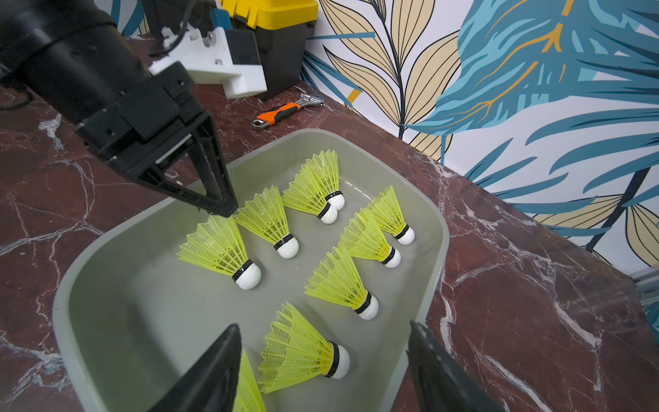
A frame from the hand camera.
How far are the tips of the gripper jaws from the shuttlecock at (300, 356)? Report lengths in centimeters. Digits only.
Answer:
12
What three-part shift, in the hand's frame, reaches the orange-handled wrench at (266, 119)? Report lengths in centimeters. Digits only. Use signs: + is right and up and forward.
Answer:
[-11, +3, +39]
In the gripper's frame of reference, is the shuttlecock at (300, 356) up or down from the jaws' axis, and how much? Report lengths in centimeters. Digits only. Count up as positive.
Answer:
-10
